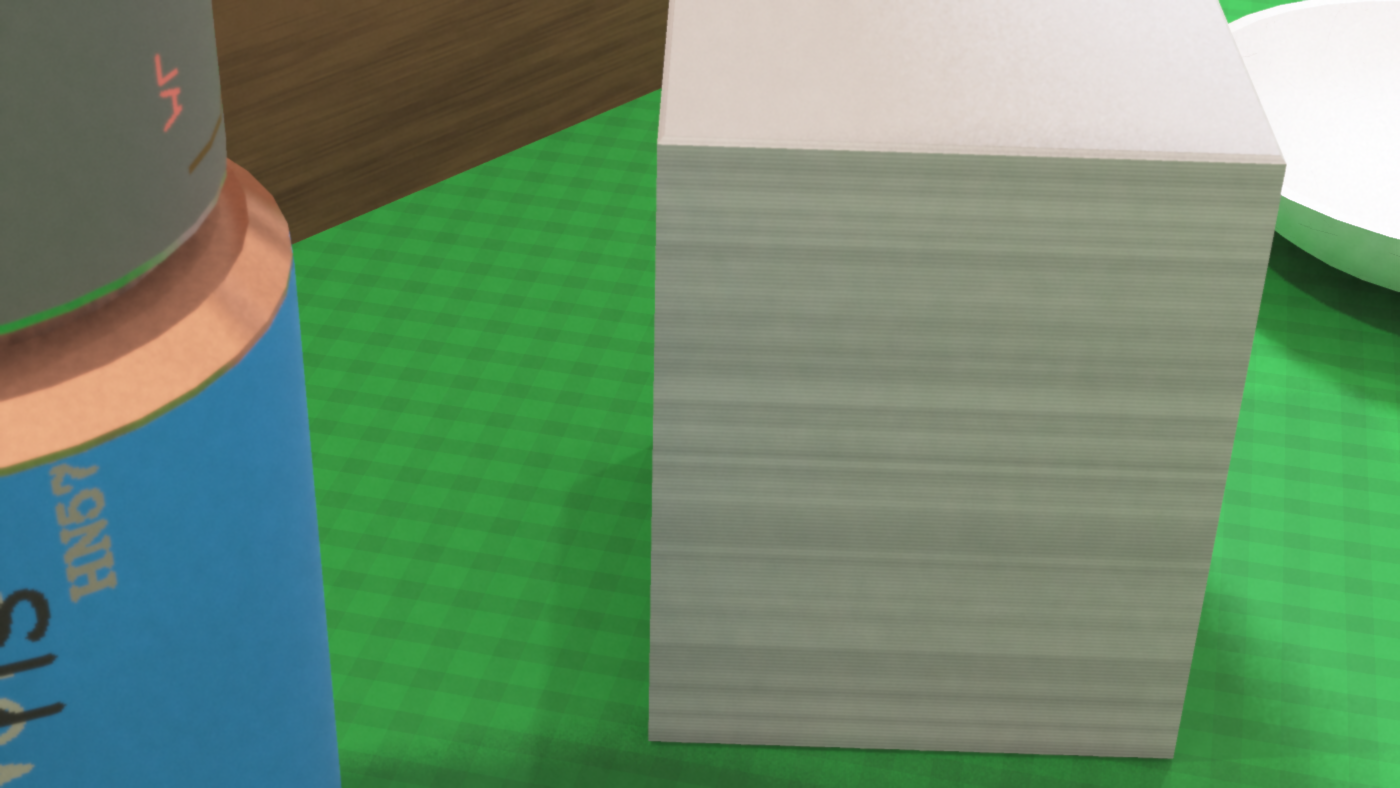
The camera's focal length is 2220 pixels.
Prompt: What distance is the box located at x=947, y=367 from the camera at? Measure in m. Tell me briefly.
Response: That's 0.284m.

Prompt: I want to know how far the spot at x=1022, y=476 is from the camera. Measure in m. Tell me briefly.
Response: About 0.293m.

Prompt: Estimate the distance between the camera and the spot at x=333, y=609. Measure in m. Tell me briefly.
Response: Somewhere near 0.345m.

